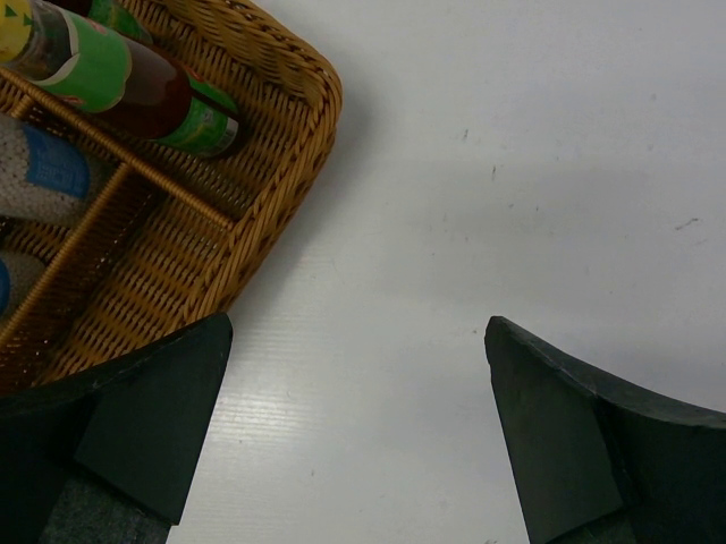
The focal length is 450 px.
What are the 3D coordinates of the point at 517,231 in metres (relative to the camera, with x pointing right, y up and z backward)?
(0.111, 0.029, -0.339)

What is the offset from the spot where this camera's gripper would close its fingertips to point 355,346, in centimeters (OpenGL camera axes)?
(-0.7, -3.9, -19.0)

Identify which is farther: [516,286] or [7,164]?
[516,286]

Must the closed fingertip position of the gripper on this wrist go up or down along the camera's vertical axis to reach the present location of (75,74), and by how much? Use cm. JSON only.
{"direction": "up", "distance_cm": 10.4}

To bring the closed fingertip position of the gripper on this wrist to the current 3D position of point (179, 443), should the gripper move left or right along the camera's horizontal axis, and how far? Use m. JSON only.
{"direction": "left", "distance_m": 0.044}

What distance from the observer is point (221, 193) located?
34.4 cm

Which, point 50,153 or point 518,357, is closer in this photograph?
point 518,357

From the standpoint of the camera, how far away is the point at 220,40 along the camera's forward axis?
0.336 metres

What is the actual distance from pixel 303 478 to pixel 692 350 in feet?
1.008

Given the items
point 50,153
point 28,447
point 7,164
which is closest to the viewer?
point 28,447

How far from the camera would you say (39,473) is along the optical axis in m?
0.066

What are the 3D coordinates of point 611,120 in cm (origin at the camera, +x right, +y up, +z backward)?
(18.5, 11.5, -34.1)

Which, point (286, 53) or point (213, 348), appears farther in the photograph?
point (286, 53)

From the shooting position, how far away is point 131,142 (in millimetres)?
348

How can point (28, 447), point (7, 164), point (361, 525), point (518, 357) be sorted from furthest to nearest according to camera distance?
1. point (361, 525)
2. point (7, 164)
3. point (518, 357)
4. point (28, 447)

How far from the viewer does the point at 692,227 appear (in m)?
0.335

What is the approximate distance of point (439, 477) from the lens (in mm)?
331

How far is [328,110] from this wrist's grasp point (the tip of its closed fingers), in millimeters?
186

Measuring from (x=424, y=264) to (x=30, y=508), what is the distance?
0.292 m

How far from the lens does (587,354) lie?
332mm

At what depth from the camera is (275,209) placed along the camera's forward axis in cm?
28.4

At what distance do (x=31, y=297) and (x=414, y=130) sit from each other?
0.953 feet

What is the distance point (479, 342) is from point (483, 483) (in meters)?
0.104

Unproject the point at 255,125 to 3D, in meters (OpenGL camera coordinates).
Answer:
(-0.090, 0.112, -0.344)

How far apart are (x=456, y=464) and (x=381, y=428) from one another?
0.061 m

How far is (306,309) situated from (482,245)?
0.143 metres

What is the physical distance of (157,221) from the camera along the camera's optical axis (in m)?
0.343
